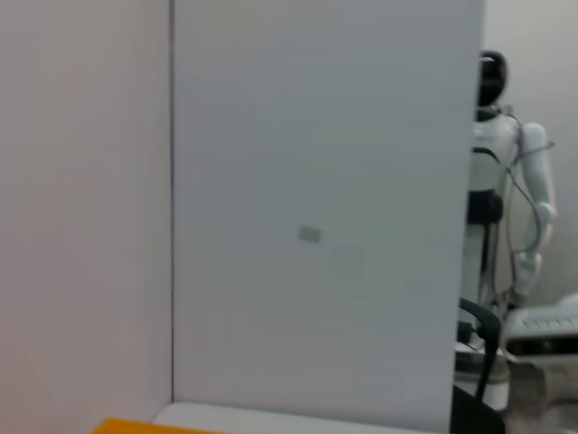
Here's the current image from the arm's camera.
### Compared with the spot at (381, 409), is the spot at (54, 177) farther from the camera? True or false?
false

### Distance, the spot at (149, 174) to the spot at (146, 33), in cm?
approximately 17.1 cm

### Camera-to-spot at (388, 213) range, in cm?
approximately 72.3 cm

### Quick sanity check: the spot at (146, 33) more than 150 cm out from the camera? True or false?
false

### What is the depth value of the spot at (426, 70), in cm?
approximately 69.0 cm

